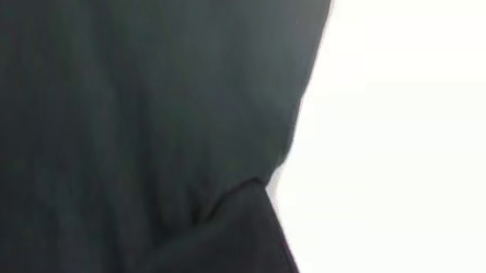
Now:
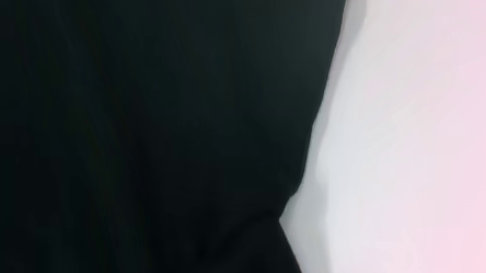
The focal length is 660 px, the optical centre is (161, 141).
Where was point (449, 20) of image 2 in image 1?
[431, 0]
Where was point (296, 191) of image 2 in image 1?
[281, 160]
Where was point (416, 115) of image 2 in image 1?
[396, 90]
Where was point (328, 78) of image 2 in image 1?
[316, 55]
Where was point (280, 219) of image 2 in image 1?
[267, 187]
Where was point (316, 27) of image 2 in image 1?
[306, 7]
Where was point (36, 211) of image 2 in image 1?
[45, 177]
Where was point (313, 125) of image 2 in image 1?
[300, 99]
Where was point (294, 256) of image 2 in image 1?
[278, 219]
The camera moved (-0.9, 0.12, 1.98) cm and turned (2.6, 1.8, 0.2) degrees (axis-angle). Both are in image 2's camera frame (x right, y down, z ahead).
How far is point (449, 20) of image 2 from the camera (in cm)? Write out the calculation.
Same point in image 1: (431, 0)
Lens distortion: small
Corrected for the turn = (431, 0) rotated by (-2.6, -1.8, -0.2) degrees = (404, 32)
Disparity in x = 404 − 449 = -45 px
Pixels from centre = 404 − 161 = 243 px
Depth = (focal length × move right − pixels from centre × move ahead) / disparity = (660 × (-0.9) − 243 × 1.98) / (-45) = (-594 − 481.14) / (-45) = -1075.14 / (-45) = 23.9 cm
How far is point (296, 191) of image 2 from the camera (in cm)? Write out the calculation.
Same point in image 1: (281, 160)
Lens distortion: small
Corrected for the turn = (281, 160) rotated by (-2.6, -1.8, -0.2) degrees = (260, 189)
Disparity in x = 260 − 296 = -36 px
Pixels from centre = 260 − 161 = 99 px
Depth = (focal length × move right − pixels from centre × move ahead) / disparity = (660 × (-0.9) − 99 × 1.98) / (-36) = (-594 − 196.02) / (-36) = -790.02 / (-36) = 21.9 cm
